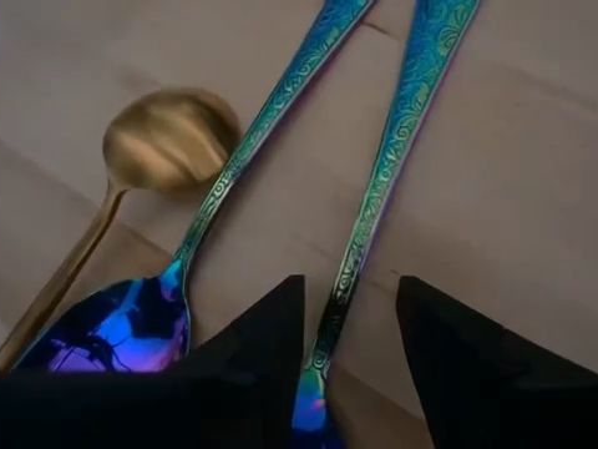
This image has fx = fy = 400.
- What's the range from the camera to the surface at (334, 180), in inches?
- 4 in
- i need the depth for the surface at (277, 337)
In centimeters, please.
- 7 cm
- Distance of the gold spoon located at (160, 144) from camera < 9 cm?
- nope
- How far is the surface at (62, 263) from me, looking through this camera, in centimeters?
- 12 cm
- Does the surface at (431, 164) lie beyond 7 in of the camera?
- nope
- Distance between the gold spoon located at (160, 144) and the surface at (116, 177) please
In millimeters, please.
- 18 mm
